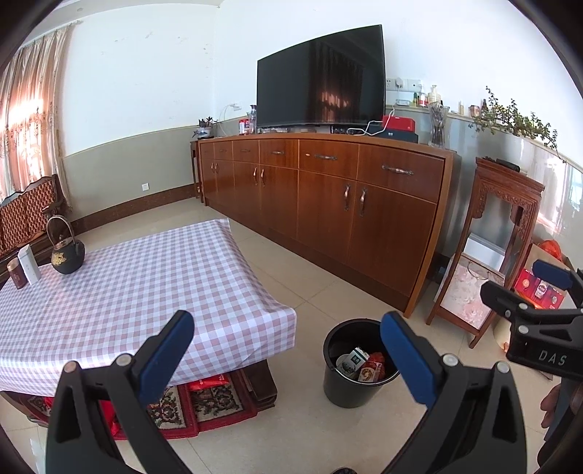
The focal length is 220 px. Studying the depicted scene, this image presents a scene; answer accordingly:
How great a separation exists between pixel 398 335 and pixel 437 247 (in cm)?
96.6

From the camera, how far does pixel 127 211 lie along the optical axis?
7.441ft

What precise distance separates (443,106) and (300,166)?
87.0 centimetres

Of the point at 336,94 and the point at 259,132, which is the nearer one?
the point at 336,94

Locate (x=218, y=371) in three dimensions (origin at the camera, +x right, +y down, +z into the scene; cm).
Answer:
(-13.6, 25.1, 39.3)

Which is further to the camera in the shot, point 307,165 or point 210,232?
point 307,165

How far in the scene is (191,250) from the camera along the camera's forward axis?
1.961ft

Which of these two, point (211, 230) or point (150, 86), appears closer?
point (211, 230)

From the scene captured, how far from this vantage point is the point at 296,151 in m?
1.16

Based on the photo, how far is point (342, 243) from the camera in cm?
113.7

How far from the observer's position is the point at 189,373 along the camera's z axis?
13.94 inches

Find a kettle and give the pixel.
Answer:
(67,252)

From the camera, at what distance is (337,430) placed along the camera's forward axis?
516 mm

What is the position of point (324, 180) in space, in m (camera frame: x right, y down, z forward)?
(0.202, -0.347, 1.088)

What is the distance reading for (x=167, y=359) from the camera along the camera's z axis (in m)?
0.08

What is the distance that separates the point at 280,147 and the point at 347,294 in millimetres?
920

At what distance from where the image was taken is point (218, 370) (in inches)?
15.33

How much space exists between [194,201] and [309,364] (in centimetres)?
248.6
